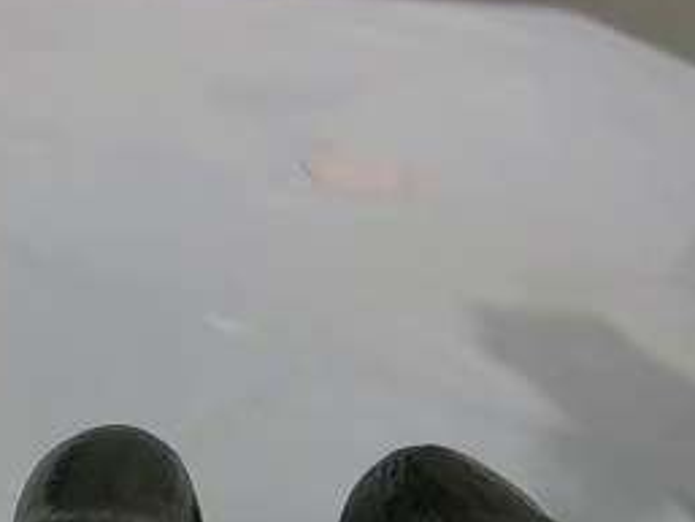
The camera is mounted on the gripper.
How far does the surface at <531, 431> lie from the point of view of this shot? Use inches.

12.9in.

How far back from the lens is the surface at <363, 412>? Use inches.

12.5in.

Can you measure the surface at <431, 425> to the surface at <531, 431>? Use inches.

1.2in.

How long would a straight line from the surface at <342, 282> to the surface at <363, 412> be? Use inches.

3.4in.

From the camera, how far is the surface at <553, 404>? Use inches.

13.7in.

